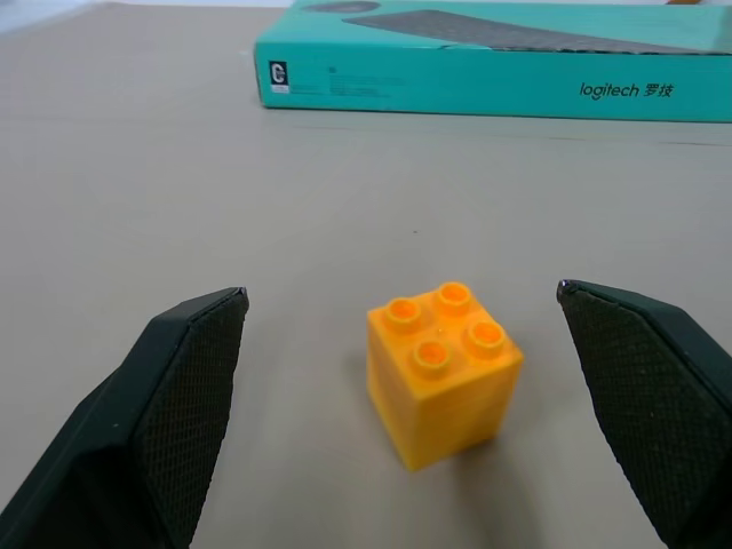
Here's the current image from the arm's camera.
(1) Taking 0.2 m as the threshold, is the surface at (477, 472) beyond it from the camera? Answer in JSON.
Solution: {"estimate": false}
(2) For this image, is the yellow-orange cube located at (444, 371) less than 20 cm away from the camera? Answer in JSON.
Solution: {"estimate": true}
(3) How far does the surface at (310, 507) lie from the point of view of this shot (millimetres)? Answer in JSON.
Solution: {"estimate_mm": 108}
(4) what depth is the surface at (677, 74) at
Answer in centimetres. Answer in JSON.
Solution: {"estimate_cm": 28.2}
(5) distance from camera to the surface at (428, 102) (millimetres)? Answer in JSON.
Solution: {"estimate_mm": 305}
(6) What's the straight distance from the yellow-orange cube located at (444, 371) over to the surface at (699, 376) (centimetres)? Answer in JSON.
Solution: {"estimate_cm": 4.9}
